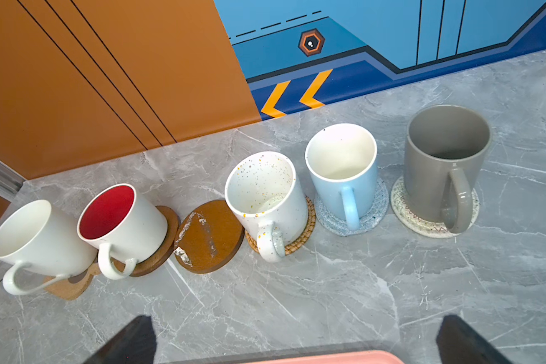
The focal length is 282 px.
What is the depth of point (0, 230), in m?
0.389
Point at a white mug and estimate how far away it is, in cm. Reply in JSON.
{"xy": [39, 239], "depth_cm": 36.6}
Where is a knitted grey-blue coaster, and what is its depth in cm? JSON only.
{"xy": [368, 217], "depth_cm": 38.3}
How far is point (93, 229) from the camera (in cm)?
39.1
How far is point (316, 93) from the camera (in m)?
0.570
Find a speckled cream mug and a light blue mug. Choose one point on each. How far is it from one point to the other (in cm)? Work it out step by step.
Speckled cream mug: pixel (264, 195), depth ~ 41.8 cm
Light blue mug: pixel (342, 169), depth ~ 38.2 cm
Offset across the image ~ 11.6 cm
Depth offset = 41.8 - 38.2 = 3.6 cm
Total distance = sqrt(offset across the image**2 + depth offset**2) = sqrt(11.6**2 + 3.6**2) = 12.1 cm
